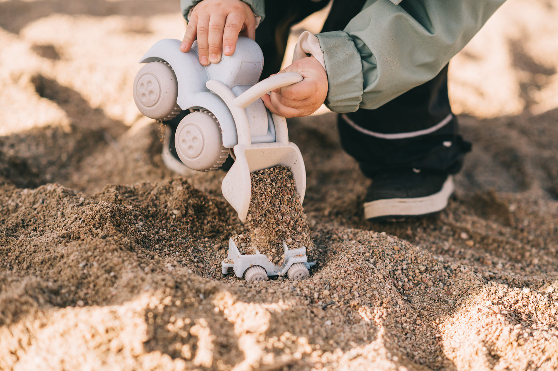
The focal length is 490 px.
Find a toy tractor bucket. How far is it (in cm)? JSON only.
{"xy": [258, 150], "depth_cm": 38.8}
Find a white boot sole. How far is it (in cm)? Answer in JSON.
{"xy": [411, 204], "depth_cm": 53.7}
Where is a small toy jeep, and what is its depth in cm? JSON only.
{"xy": [264, 264], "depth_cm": 40.3}
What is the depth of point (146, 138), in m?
0.630
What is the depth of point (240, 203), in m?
0.387
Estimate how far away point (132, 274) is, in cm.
35.8
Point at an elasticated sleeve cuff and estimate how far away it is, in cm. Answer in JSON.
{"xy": [342, 71], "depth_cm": 41.6}
